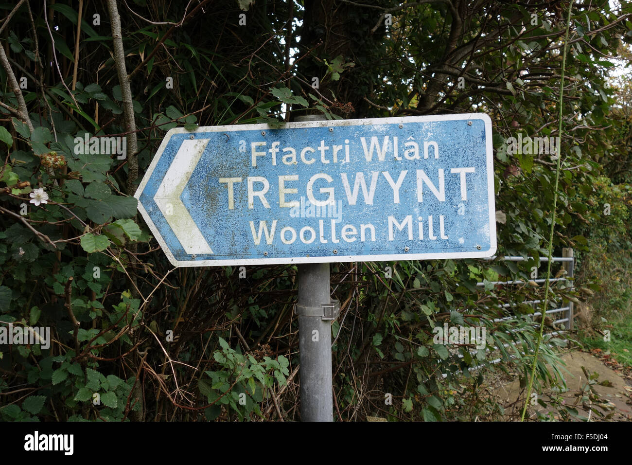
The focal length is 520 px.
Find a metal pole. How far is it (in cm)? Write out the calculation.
Pixel: (315, 337)
Opposite edges: (310, 115), (318, 420)
Size in the image = √((318 - 310)² + (420 - 115)²) = 305 px
Physical size ≈ 65.0 cm
Depth = focal length × physical size / size in the image = 520 × 65.0 / 305 = 110.8 cm
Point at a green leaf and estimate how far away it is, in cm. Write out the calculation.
Pixel: (288, 96)
Opposite edges: (271, 89), (308, 104)
Size in the image = √((308 - 271)² + (104 - 89)²) = 40 px
Physical size ≈ 10.0 cm
Depth = focal length × physical size / size in the image = 520 × 10.0 / 40 = 130.0 cm
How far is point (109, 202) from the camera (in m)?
1.135
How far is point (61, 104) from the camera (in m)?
1.429
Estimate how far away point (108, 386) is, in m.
1.252
